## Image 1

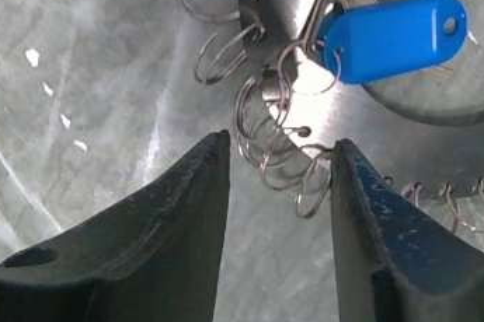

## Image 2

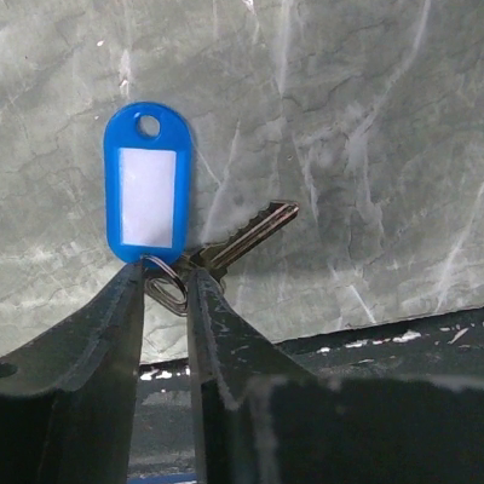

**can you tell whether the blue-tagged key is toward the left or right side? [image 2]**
left

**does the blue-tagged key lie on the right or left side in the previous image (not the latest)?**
right

